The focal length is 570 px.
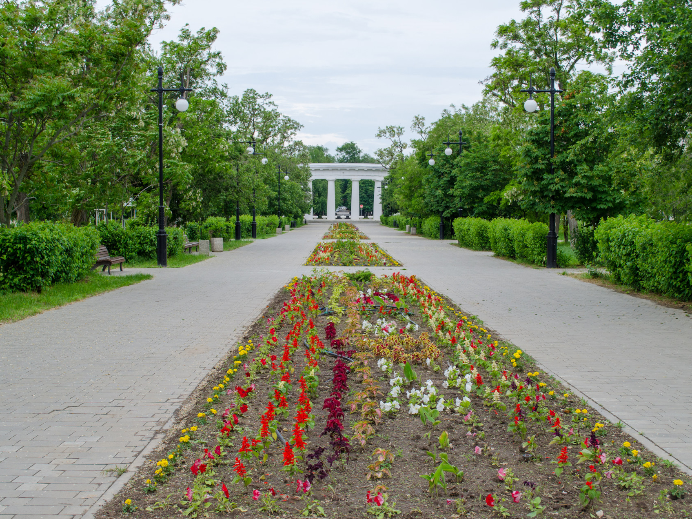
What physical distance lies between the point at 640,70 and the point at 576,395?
24.2ft

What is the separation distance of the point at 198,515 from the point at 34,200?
22.1 meters

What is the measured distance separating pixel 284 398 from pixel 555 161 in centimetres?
1494

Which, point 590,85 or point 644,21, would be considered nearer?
point 644,21

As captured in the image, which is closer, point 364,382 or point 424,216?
point 364,382

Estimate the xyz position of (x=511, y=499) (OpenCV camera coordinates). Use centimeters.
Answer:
(96, 140, 333)

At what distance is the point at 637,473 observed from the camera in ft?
11.9

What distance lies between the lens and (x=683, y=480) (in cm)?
350

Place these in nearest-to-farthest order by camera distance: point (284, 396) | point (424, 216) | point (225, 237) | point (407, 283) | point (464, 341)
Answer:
point (284, 396) → point (464, 341) → point (407, 283) → point (225, 237) → point (424, 216)

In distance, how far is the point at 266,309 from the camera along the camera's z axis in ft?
31.7

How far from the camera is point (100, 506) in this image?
3.17 meters

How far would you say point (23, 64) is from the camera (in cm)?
1232

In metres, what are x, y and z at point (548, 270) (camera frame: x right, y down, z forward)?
(5.73, 0.31, 16.22)

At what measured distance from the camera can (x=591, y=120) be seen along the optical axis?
1769 cm

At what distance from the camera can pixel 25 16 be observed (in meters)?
12.5

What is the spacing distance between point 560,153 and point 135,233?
44.2 feet

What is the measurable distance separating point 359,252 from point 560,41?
18.6 m

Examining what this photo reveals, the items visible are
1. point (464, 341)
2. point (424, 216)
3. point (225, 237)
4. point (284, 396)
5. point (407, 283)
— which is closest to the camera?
point (284, 396)

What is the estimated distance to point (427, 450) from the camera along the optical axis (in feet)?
13.1

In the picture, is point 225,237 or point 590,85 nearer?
point 590,85

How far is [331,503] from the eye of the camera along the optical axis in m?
3.31

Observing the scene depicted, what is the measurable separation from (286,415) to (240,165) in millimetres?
26077

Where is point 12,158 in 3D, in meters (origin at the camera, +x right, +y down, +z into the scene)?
(-8.02, -2.42, 13.65)
